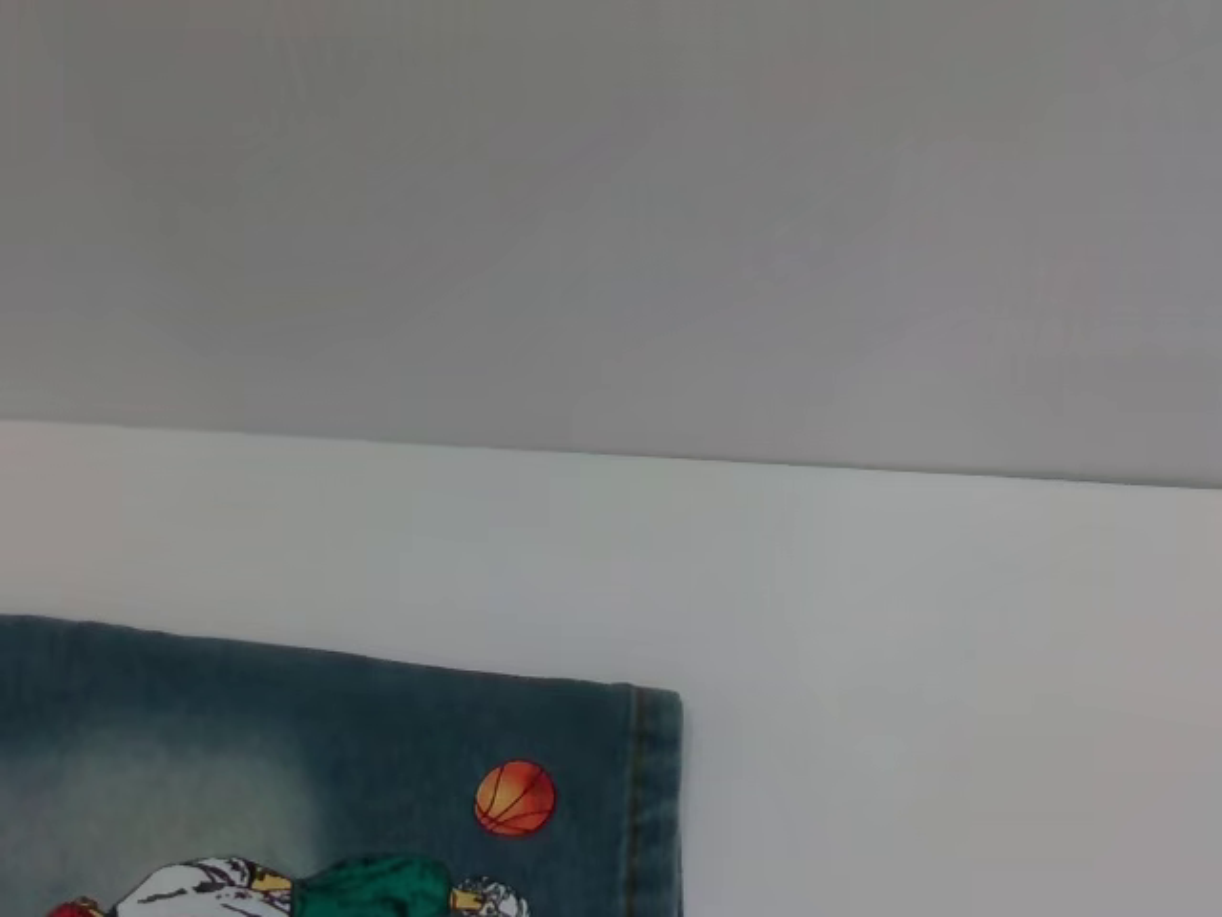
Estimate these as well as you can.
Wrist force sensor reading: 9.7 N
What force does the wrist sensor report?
9.7 N

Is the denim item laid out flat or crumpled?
The denim item is laid out flat.

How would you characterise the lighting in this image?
Dim and rather flat.

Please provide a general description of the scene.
A piece of blue denim clothing with a colourful printed design lies on a plain white surface, extending beyond the lower left of the view. A plain grey area fills the upper part of the image, and the remainder of the white surface in view is empty.

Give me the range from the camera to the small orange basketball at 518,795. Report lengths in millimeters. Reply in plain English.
I'd say 382 millimeters.

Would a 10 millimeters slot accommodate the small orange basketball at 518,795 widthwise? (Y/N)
N

